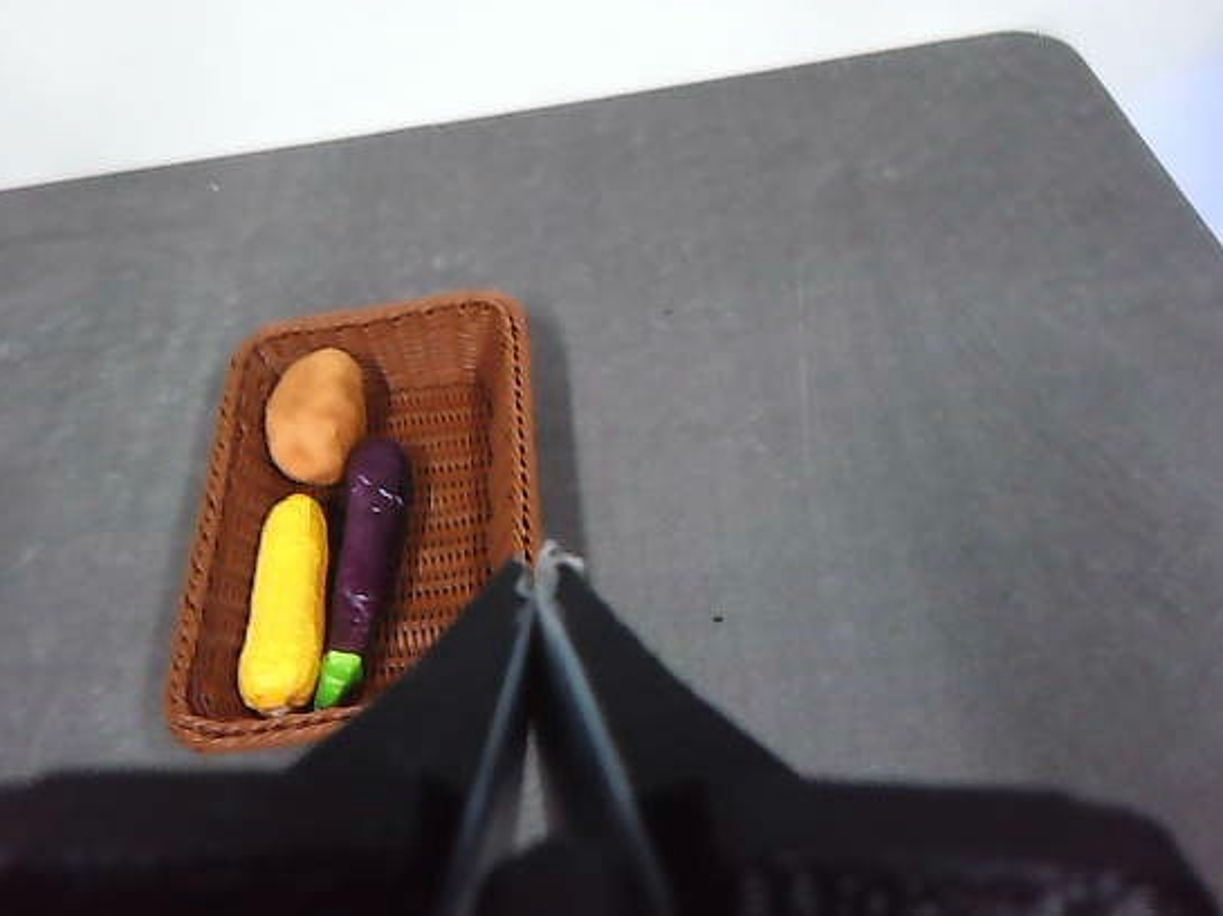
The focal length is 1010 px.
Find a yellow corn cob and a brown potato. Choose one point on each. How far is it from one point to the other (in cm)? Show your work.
Yellow corn cob: at (277, 656), depth ≈ 51.1 cm
Brown potato: at (317, 400), depth ≈ 60.3 cm
Offset across the image ≈ 12.8 cm
Depth offset = 60.3 - 51.1 = 9.2 cm
Straight-line distance = √(offset across the image² + depth offset²) = √(12.8² + 9.2²) = 15.8 cm
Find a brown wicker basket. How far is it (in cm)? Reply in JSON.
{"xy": [447, 355], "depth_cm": 66.7}
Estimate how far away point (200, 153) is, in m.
0.891
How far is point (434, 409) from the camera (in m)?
0.663
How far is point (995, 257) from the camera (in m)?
0.696
